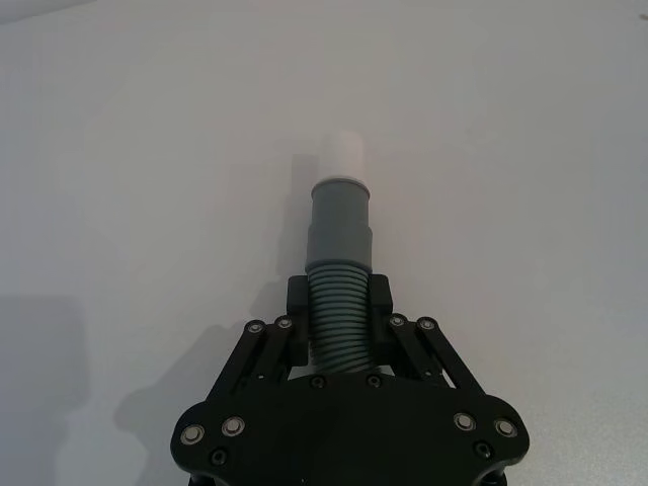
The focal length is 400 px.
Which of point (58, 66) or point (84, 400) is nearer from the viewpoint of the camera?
point (84, 400)

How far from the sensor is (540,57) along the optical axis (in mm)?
251

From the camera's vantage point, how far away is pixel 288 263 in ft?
0.617

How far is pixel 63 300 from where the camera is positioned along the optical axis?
176mm

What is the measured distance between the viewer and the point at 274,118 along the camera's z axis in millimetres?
227

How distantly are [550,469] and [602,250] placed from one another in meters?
0.105

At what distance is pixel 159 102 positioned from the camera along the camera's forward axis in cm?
23.1

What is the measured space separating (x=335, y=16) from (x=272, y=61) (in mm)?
59

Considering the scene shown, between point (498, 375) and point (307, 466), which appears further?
point (498, 375)

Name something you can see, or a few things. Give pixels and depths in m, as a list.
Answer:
- cuff (341, 217): 0.167 m

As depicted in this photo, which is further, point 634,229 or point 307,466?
point 634,229

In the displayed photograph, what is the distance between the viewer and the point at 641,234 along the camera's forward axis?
0.643ft

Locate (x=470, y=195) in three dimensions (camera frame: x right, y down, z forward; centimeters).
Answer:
(7.5, -2.5, 20.3)

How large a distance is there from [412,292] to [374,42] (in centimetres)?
17.0

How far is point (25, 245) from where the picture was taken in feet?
0.616

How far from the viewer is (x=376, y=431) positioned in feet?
0.312

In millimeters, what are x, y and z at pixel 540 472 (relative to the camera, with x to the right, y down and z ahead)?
(82, 86, 149)

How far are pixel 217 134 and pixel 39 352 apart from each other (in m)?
0.135
